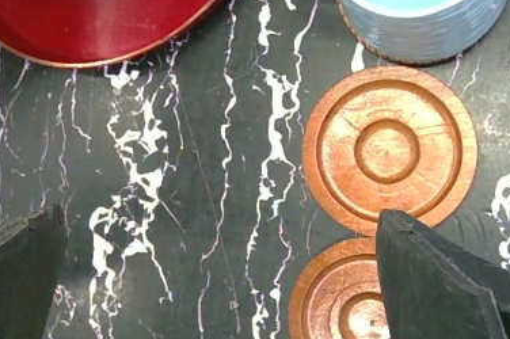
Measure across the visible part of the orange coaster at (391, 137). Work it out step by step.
Physical size ~ 10.7 cm
Edges: (302, 160), (474, 137)
Apparent size = sqrt((474 - 302)**2 + (160 - 137)**2) = 174 px
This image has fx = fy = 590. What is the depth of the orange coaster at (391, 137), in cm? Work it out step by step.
Depth = focal length * physical size / apparent size = 590 * 10.7 / 174 = 36.3 cm
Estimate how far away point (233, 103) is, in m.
0.421
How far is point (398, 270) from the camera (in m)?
0.130
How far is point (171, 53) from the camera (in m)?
0.440
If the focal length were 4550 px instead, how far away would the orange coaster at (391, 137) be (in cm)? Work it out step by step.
Depth = focal length * physical size / apparent size = 4550 * 10.7 / 174 = 279.8 cm
